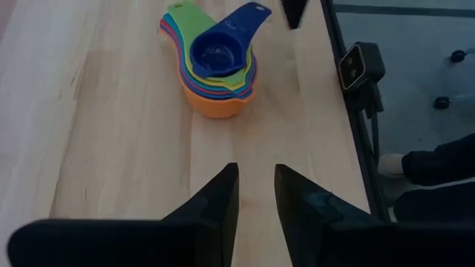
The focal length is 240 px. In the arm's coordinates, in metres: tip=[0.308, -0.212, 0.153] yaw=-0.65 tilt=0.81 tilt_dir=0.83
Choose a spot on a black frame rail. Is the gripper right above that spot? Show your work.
Black frame rail: at (349, 111)
Going straight down, the gripper lands at: (235, 221)
Offset right in the picture ~ 0.145 m
Offset up in the picture ~ 0.134 m
Picture right, in the arm's axes = (cos(yaw), sin(yaw)) = (cos(-0.65), sin(-0.65)) = (0.796, -0.605)
Picture up, in the arm's axes = (-sin(yaw), cos(yaw)) = (0.605, 0.796)
Move = offset right * picture right + offset up * picture up = 0.145 * (0.796, -0.605) + 0.134 * (0.605, 0.796) = (0.196, 0.019) m
Target = tip + move = (0.308, -0.212) + (0.196, 0.019) = (0.504, -0.193) m
Distance to move = sqrt(0.196**2 + 0.019**2) = 0.197 m
Lined up (within 0.02 m)? 0.197 >= 0.02, so no
